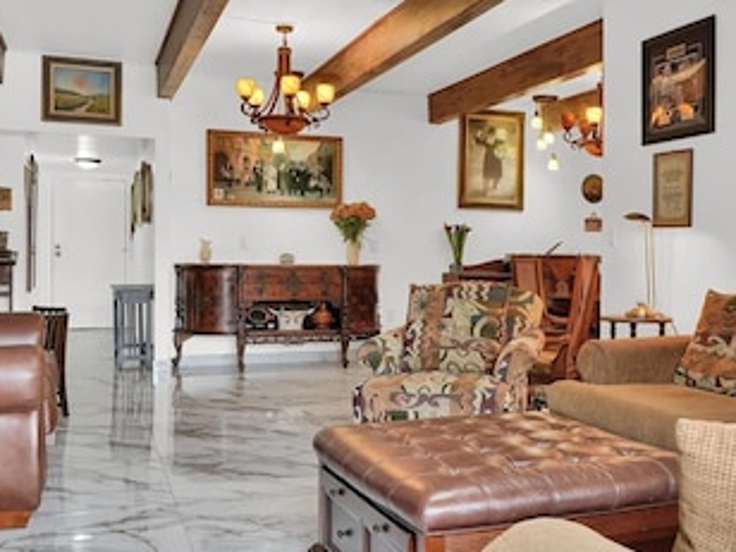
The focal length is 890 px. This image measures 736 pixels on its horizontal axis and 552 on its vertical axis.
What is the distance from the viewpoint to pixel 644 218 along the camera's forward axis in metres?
4.81

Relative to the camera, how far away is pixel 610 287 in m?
5.33

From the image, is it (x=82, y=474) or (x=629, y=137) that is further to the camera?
(x=629, y=137)

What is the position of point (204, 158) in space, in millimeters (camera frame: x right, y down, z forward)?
(-1453, -1056, 8097)

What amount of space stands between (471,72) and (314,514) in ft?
16.8

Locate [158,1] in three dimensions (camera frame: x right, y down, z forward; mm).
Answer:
(-1311, -1740, 5686)

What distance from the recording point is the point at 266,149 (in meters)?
8.21

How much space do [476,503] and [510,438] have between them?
0.58m

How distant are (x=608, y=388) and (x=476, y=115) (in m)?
5.74

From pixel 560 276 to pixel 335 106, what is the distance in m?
3.03

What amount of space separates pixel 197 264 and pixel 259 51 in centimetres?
189

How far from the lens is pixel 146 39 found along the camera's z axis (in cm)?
678

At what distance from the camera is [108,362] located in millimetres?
8668

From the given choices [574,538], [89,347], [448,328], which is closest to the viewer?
[574,538]

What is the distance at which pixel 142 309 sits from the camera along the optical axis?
7.98 metres

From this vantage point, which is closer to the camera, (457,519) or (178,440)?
(457,519)

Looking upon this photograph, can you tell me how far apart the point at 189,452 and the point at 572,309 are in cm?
253

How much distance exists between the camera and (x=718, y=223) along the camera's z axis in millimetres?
4423

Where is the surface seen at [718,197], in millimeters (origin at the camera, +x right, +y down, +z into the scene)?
(1796, -404, 4421)

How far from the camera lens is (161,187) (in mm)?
7950

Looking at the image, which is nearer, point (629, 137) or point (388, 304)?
point (629, 137)

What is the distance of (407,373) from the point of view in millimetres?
4155

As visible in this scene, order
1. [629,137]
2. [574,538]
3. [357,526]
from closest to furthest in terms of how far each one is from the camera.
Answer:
[574,538], [357,526], [629,137]
